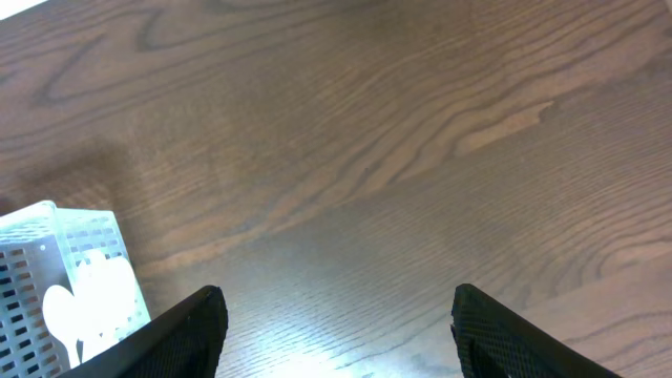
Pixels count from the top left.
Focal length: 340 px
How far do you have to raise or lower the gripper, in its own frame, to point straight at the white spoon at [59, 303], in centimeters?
down: 19.5 cm
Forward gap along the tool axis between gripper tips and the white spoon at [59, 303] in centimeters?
20.6 cm
